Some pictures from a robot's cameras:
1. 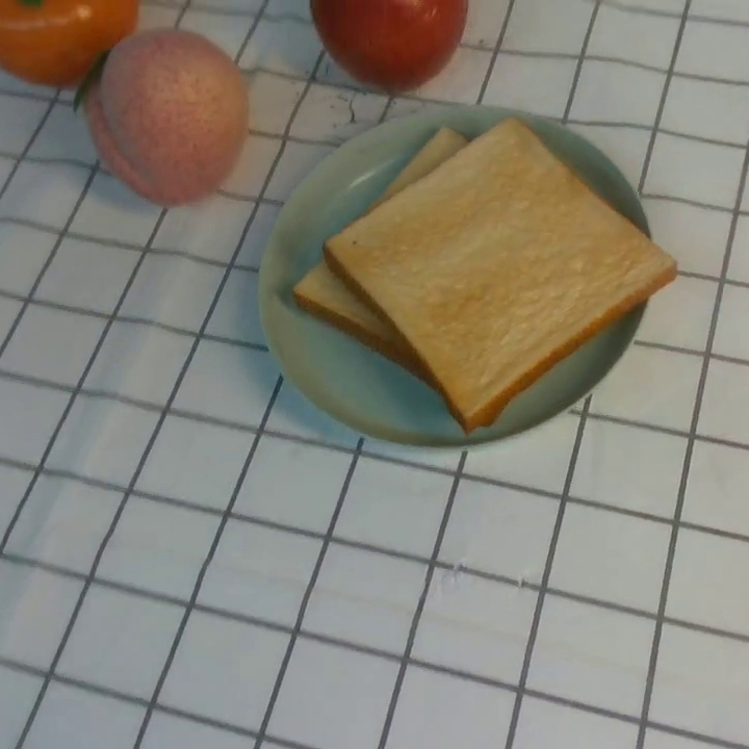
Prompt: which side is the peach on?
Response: left

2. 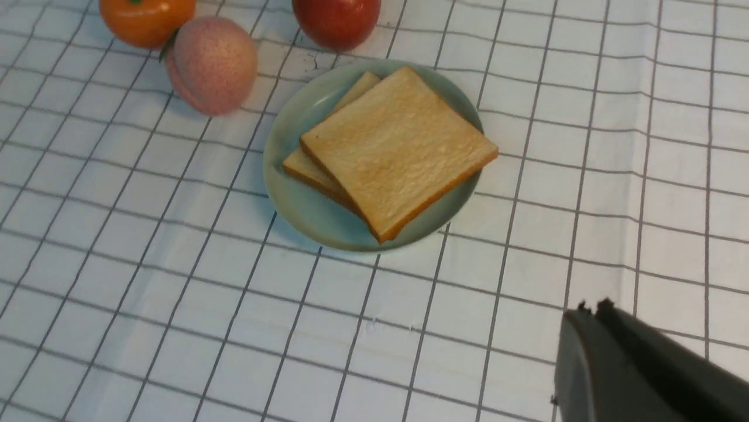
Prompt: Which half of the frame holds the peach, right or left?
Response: left

